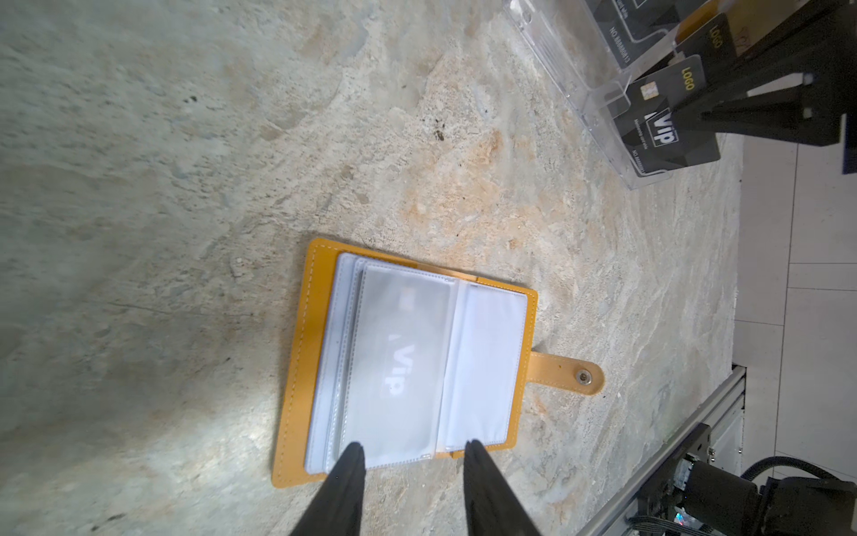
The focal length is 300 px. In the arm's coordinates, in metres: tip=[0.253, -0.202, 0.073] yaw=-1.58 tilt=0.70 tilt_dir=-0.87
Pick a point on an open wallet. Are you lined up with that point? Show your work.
Open wallet: pixel (297, 362)
Spot straight below the gripper: (352, 390)
Offset right in the picture ~ -0.024 m
Offset up in the picture ~ 0.016 m
Picture right, in the arm's axes = (cos(yaw), sin(yaw)) = (cos(-1.58), sin(-1.58)) = (-0.009, -1.000)
Picture up, in the arm's axes = (-sin(yaw), cos(yaw)) = (1.000, -0.009)
Move = offset right * picture right + offset up * picture up = -0.024 * (-0.009, -1.000) + 0.016 * (1.000, -0.009) = (0.016, 0.024) m
Goal = tip + move = (0.253, -0.202) + (0.016, 0.024) = (0.269, -0.178) m
Distance to move = sqrt(0.016**2 + 0.024**2) = 0.029 m
Lined up (within 0.02 m)? 0.029 >= 0.02, so no
